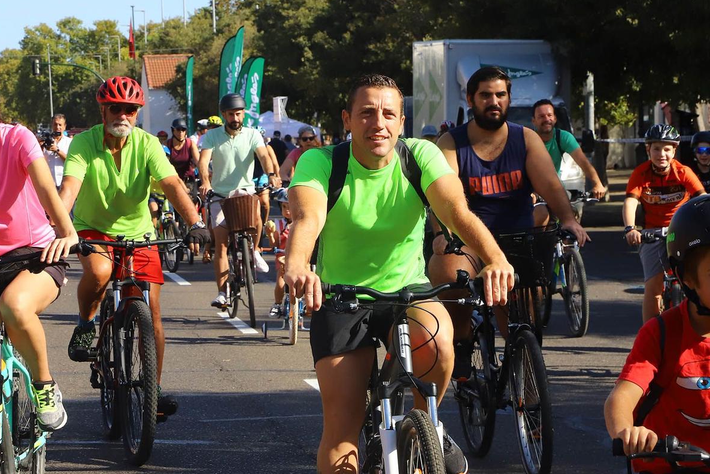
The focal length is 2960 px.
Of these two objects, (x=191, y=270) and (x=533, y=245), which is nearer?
(x=533, y=245)

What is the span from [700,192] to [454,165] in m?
6.97

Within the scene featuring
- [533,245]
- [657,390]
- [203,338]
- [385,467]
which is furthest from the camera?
[203,338]

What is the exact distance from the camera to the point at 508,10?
62.4 m

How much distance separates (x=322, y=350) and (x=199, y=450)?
6.30m

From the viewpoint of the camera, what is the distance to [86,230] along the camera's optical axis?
16.5 m

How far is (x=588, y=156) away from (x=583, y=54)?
5.48 m

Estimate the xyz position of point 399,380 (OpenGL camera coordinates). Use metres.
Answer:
(0.14, -0.46, -9.59)

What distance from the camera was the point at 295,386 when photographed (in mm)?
20844

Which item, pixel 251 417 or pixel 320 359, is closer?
pixel 320 359

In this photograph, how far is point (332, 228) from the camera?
10.7 m

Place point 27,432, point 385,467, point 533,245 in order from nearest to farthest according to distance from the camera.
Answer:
point 385,467 → point 27,432 → point 533,245

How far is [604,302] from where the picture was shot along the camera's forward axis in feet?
103

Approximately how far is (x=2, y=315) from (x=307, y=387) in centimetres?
877

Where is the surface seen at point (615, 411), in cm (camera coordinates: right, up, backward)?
(62, -41, -700)

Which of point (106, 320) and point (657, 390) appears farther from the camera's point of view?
point (106, 320)

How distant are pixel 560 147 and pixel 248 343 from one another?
11.0 ft

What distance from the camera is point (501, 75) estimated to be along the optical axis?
16.0 m

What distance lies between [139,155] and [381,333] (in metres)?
6.44

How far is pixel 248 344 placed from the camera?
25.8 metres

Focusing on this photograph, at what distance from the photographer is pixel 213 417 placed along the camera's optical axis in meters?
18.4

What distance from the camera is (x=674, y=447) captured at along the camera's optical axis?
21.5ft

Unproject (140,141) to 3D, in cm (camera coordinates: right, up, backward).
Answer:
(-119, 53, -1647)
